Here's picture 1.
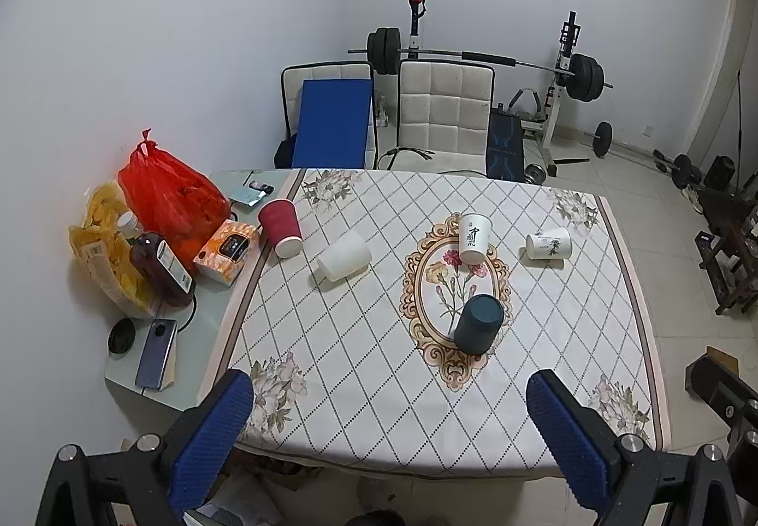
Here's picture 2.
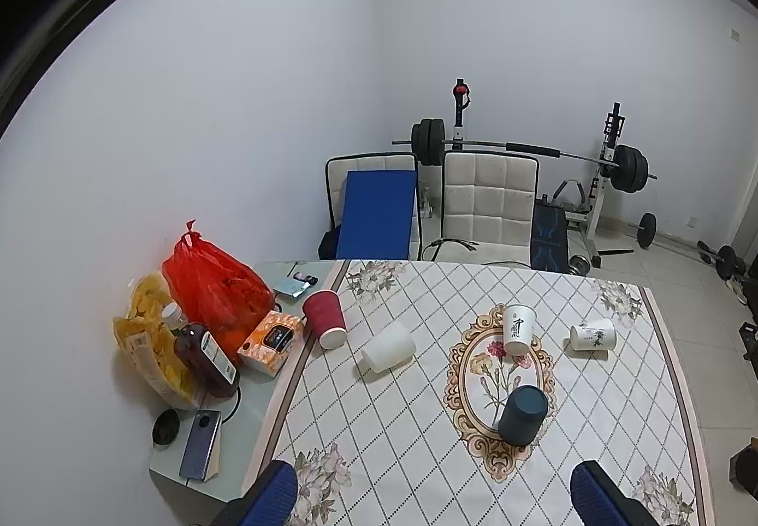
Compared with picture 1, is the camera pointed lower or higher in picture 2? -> Higher.
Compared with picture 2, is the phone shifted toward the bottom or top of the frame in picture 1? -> Top.
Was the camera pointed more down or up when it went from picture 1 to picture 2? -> Up.
